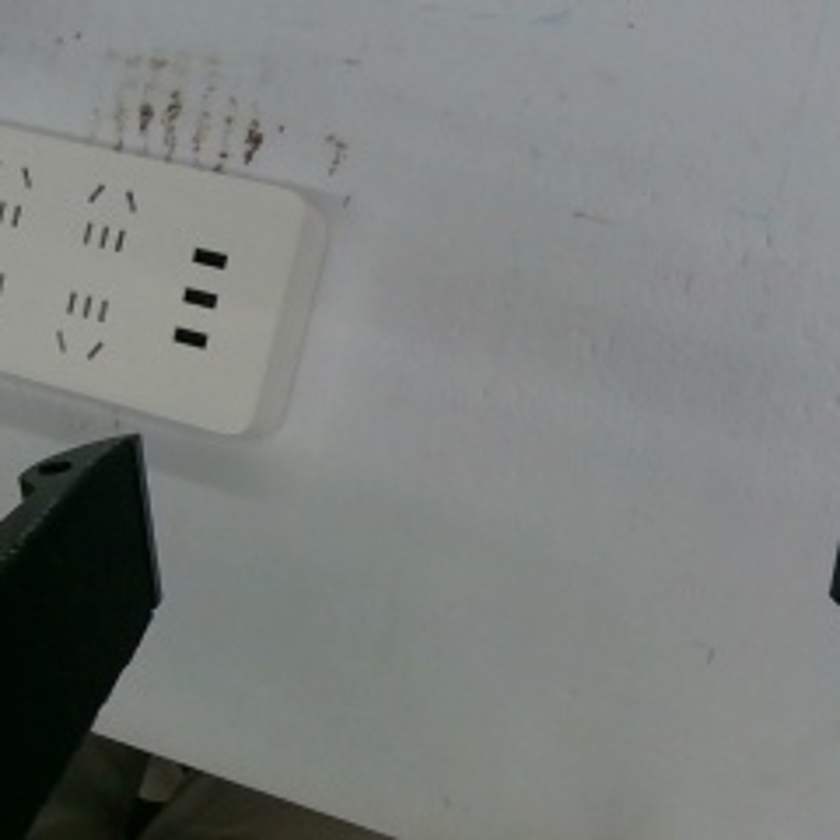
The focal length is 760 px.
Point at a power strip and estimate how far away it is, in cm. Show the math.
Position in the image: (82, 267)
Edge pixels: (7, 368), (60, 143)
Span in the image = √((60 - 7)² + (368 - 143)²) = 231 px
True span ≈ 8.2 cm
Depth = focal length × true span / span in the image = 760 × 8.2 / 231 = 27.0 cm
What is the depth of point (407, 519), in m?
0.277
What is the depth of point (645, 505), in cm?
26.4
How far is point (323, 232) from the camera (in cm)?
27.4
